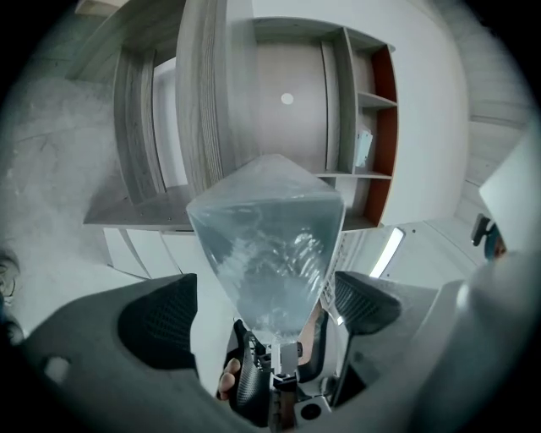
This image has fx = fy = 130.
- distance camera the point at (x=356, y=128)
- around 13.4 inches
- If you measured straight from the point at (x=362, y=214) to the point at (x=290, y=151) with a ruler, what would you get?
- around 20.2 inches
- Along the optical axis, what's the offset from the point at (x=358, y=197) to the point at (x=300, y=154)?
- around -3.2 inches
